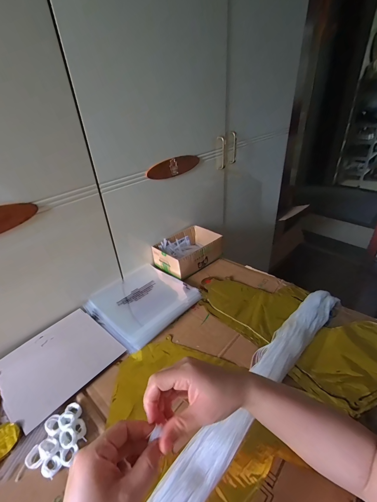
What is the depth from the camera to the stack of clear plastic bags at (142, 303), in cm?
61.6
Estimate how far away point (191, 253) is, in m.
0.706
